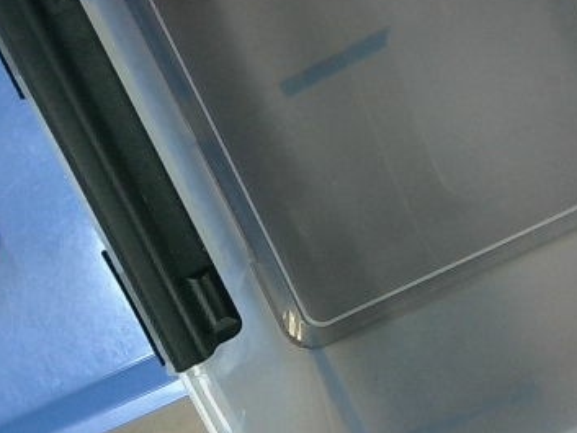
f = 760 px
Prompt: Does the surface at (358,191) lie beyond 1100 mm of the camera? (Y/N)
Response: N.

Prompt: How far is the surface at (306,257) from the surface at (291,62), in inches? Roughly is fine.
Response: roughly 5 in

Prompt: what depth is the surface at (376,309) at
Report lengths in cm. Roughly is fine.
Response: Looks like 48 cm.

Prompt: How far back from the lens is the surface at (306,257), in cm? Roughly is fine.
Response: Looks like 47 cm.

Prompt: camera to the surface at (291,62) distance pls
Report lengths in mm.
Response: Roughly 451 mm.

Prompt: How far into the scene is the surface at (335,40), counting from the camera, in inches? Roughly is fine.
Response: The depth is 18 in.

